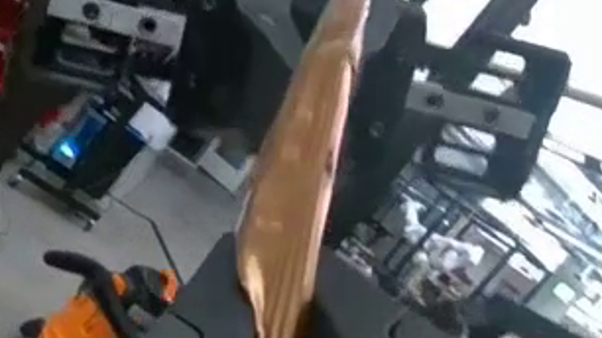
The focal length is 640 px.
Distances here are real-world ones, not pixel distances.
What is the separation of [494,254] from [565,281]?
1.518 feet

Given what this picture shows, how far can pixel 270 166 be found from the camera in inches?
3.63

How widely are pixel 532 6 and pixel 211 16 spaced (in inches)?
24.11

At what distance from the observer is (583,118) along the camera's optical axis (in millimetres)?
4103

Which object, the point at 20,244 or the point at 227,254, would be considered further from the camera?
the point at 20,244

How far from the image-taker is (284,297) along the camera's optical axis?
8.6cm

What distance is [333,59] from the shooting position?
9.3 cm

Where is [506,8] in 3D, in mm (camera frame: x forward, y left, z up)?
(731, -222, 176)

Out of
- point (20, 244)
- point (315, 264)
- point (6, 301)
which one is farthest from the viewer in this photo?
point (20, 244)

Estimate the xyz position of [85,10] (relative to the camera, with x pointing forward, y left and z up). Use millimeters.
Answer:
(218, 77, 57)

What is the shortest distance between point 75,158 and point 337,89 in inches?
167.71

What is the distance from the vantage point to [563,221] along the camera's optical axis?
4415 millimetres

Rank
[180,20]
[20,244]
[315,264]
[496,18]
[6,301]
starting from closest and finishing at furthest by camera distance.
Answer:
[315,264], [180,20], [496,18], [6,301], [20,244]

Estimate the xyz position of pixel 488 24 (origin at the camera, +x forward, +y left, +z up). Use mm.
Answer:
(732, -203, 160)

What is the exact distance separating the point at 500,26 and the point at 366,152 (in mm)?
565

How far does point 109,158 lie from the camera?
13.610ft

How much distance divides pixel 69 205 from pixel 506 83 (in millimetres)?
4244

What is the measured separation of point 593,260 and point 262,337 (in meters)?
4.623

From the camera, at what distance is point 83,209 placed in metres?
4.196

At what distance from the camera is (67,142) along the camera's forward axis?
412.9 centimetres

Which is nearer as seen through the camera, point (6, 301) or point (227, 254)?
point (227, 254)

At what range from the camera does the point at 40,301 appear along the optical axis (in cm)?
280.6

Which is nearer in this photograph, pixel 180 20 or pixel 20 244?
pixel 180 20
